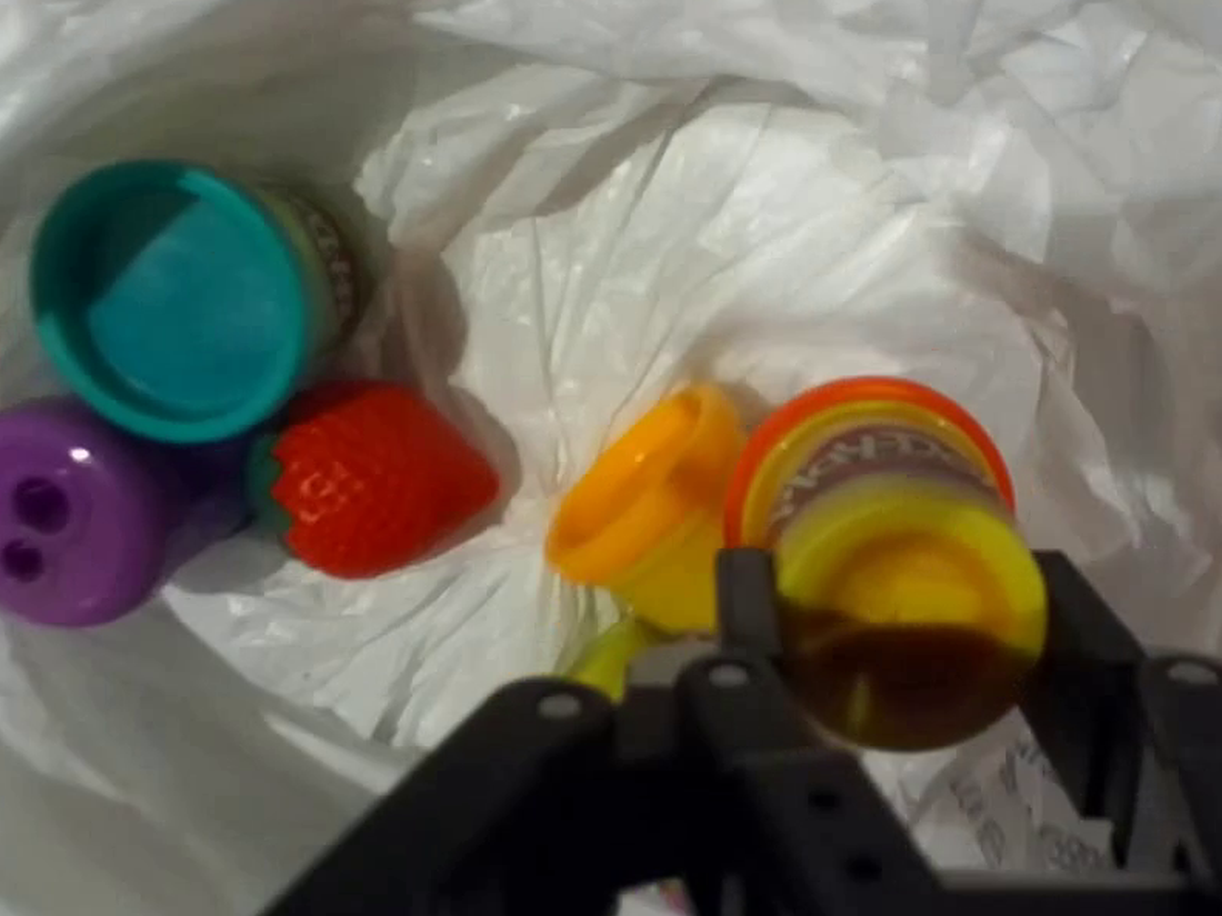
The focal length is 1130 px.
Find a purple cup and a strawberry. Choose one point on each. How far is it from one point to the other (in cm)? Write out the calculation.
Purple cup: pixel (53, 515), depth ≈ 21.4 cm
Strawberry: pixel (383, 479), depth ≈ 22.7 cm
Gap in the image plane ≈ 5.9 cm
Depth gap = 22.7 - 21.4 = 1.3 cm
Total distance = √(gap in the image plane² + depth gap²) = √(5.9² + 1.3²) = 6.0 cm
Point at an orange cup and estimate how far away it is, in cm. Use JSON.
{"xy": [641, 484], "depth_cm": 20.2}
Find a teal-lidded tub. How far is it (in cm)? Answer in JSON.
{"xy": [183, 298], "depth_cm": 20.5}
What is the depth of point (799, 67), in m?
0.205
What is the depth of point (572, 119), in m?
0.228
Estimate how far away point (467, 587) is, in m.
0.267
